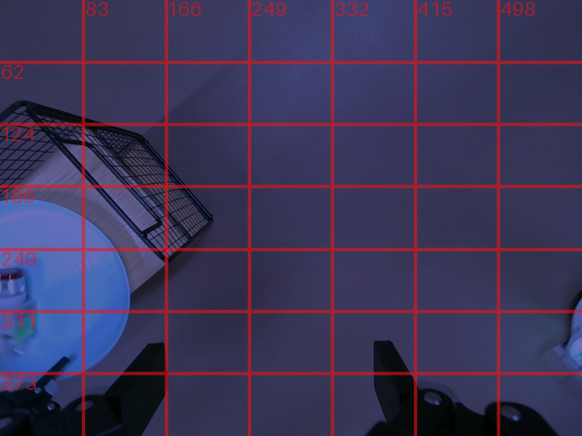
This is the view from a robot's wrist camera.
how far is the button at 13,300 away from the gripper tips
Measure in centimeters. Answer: 32.0 cm
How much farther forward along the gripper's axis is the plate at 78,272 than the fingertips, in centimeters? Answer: 19.0 cm
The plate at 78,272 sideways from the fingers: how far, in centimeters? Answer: 20.4 cm left
